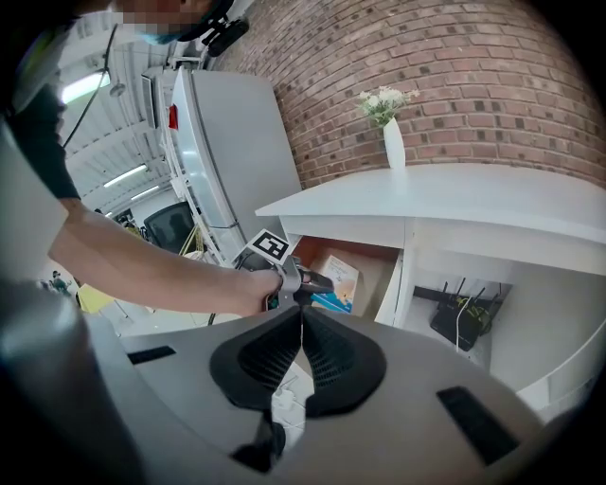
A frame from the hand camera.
Operator: What's the z-distance of the grey fridge near x=238, y=162 from the camera? Answer in a sentence.
Robot: From the lens, the grey fridge near x=238, y=162 is about 60.3 centimeters away.
Operator: Which is the more faraway one, the spot at x=196, y=242 or the drawer near x=379, y=255? Answer in a sentence.
Robot: Given the spot at x=196, y=242 and the drawer near x=379, y=255, the farther one from the lens is the spot at x=196, y=242.
Operator: Find the real distance, not the image one, between the grey fridge near x=238, y=162 and the drawer near x=379, y=255. Answer in a sentence.
Robot: The distance of the grey fridge near x=238, y=162 from the drawer near x=379, y=255 is about 70.0 centimeters.
Operator: Check: the spot at x=268, y=174 nearer than 50 centimeters to camera? (Y/N)
Robot: N
Operator: The spot at x=214, y=270: less than 7 centimeters from camera? (Y/N)
Robot: N
Operator: Depth of the spot at x=279, y=277 from the viewer? Answer in a sentence.
Robot: The camera is separated from the spot at x=279, y=277 by 21.3 centimeters.
